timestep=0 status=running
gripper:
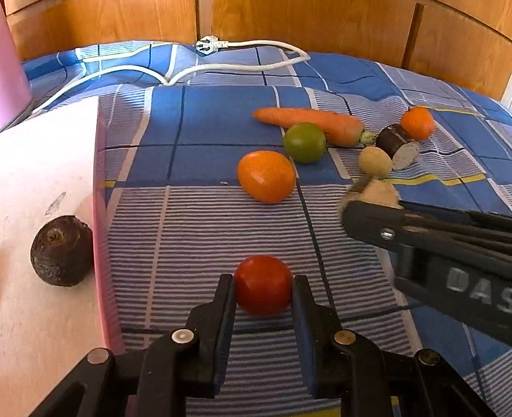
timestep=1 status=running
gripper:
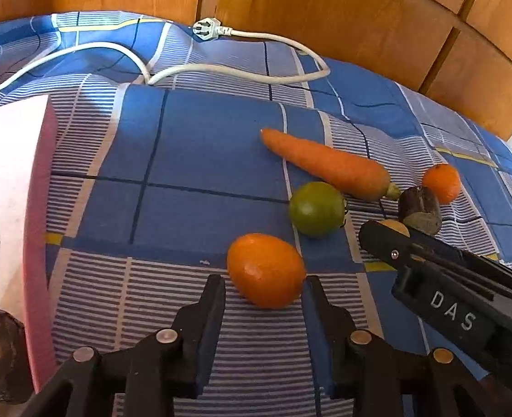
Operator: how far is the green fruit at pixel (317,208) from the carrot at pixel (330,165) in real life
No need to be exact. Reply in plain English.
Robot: A straight line from the carrot at pixel (330,165) to the green fruit at pixel (317,208) would be 2 inches long.
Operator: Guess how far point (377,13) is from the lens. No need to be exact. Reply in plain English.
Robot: In this image, the depth of point (377,13) is roughly 12 inches.
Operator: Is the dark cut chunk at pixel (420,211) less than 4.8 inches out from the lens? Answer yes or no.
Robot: No
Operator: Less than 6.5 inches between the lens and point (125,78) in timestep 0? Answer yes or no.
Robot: No
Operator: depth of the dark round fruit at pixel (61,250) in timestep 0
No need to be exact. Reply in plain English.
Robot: The distance between the lens and the dark round fruit at pixel (61,250) in timestep 0 is 5 inches.
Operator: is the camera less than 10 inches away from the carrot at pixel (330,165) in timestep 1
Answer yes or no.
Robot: Yes
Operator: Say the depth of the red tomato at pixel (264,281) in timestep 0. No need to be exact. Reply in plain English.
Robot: Relative to the camera, the red tomato at pixel (264,281) in timestep 0 sits at a depth of 5 inches.
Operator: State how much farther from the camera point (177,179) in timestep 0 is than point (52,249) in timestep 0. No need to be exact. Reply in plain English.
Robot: Point (177,179) in timestep 0 sits deeper in the scene than point (52,249) in timestep 0, by 3 inches.
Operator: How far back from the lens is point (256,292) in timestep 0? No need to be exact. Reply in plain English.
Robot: The camera's distance to point (256,292) in timestep 0 comes out to 5 inches.
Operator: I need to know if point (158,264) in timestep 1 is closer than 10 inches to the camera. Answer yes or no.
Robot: Yes
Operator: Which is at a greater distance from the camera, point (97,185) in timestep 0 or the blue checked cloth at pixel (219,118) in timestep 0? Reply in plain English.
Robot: Between point (97,185) in timestep 0 and the blue checked cloth at pixel (219,118) in timestep 0, the more distant from the lens is the blue checked cloth at pixel (219,118) in timestep 0.
